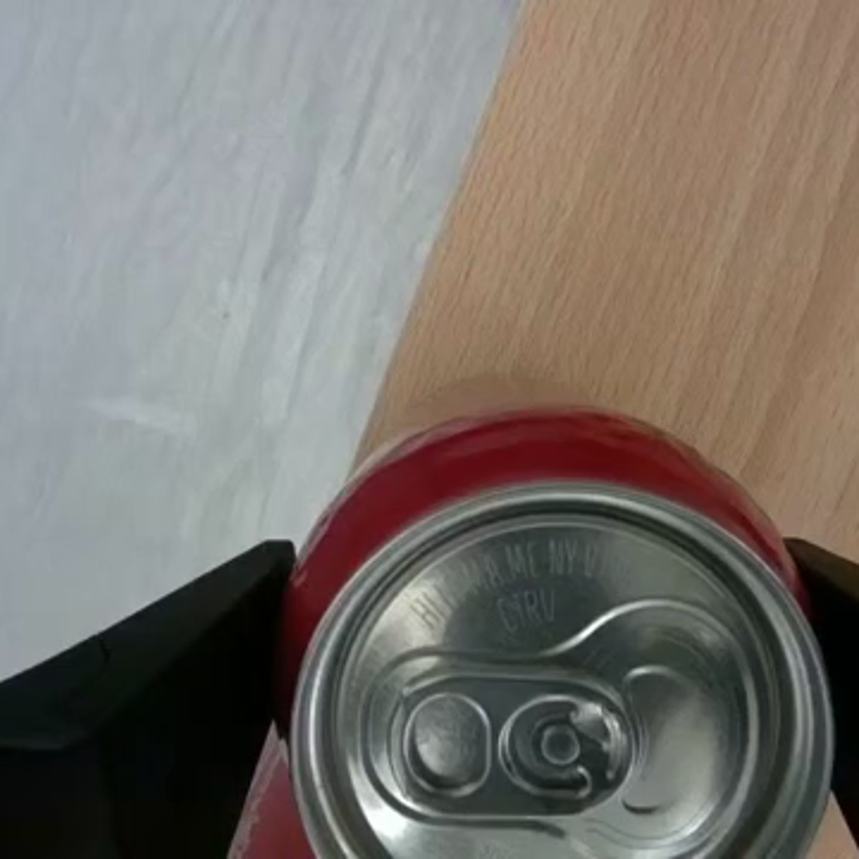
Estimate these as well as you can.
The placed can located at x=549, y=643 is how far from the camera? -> 7.8 cm
